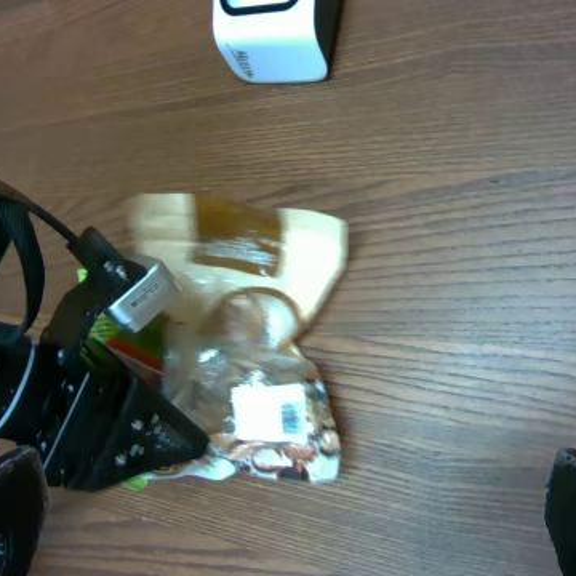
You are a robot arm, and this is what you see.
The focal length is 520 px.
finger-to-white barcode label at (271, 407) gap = 27 centimeters
